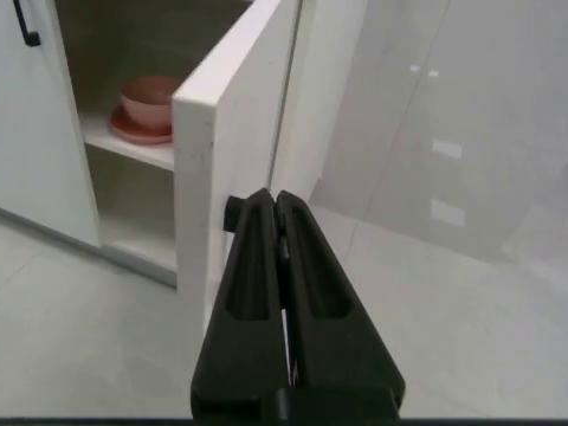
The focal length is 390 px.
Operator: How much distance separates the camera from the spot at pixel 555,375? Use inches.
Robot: ~36.8 inches
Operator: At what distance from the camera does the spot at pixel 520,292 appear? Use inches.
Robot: ~43.6 inches
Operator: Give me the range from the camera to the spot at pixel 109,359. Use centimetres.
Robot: ~75.9 centimetres
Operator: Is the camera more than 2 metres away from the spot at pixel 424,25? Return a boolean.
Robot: false
